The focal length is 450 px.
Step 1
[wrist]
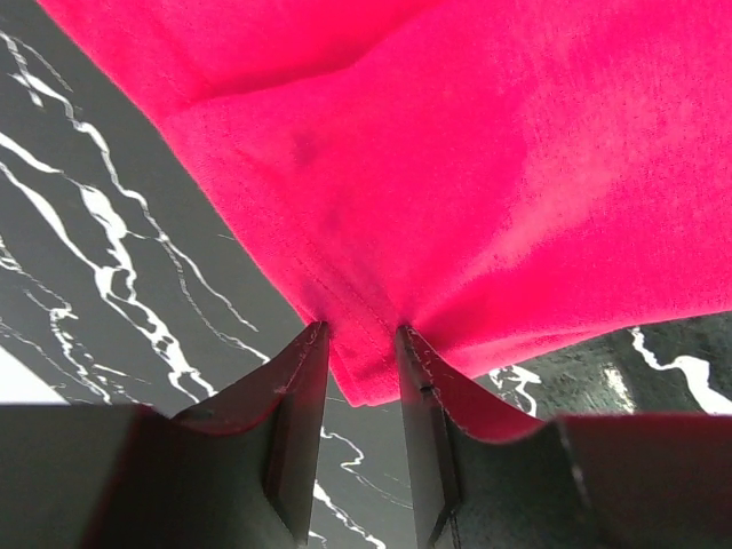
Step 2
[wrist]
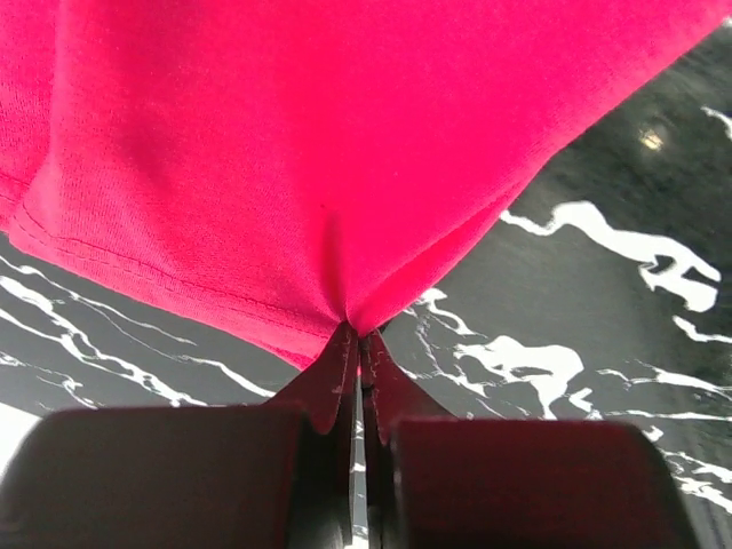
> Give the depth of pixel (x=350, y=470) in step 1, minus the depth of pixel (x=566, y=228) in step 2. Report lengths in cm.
10.2 cm
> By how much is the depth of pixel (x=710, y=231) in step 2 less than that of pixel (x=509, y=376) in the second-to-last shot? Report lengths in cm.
4.8 cm
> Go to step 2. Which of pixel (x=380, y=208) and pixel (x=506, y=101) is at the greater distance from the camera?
Pixel (x=380, y=208)
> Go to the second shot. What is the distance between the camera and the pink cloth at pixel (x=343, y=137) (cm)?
10.3 cm
